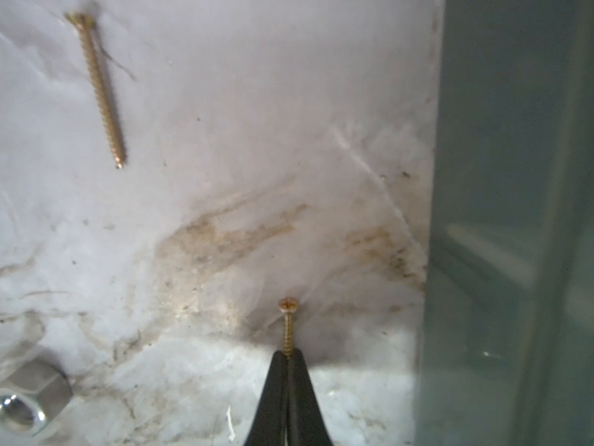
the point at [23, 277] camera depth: 9.4 centimetres.
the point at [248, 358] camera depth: 9.8 centimetres.
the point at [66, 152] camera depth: 8.1 centimetres.
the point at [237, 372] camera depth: 10.0 centimetres.
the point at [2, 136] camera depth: 8.1 centimetres.
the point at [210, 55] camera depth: 7.2 centimetres.
